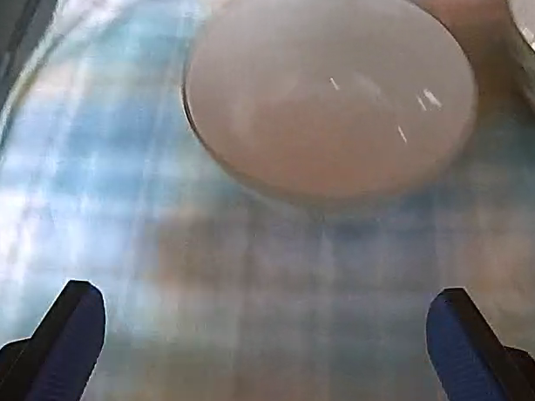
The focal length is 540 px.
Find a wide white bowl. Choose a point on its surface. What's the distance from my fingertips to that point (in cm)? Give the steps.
Where the fingertips would meet: pixel (260, 290), depth ~ 13.1 cm
Wide white bowl: pixel (331, 87), depth ~ 27.8 cm
Forward = object depth - fingertip depth = 27.8 - 13.1 = 14.7 cm
Right of the fingertips ~ 3.7 cm
Down from the fingertips ~ -6.7 cm
Straight-line distance = sqrt(forward**2 + right**2 + down**2) = sqrt(14.7**2 + 3.7**2 + (-6.7)**2) = 16.6 cm
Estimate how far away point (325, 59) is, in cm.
27.3
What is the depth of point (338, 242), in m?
0.25
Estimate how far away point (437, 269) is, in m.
0.24
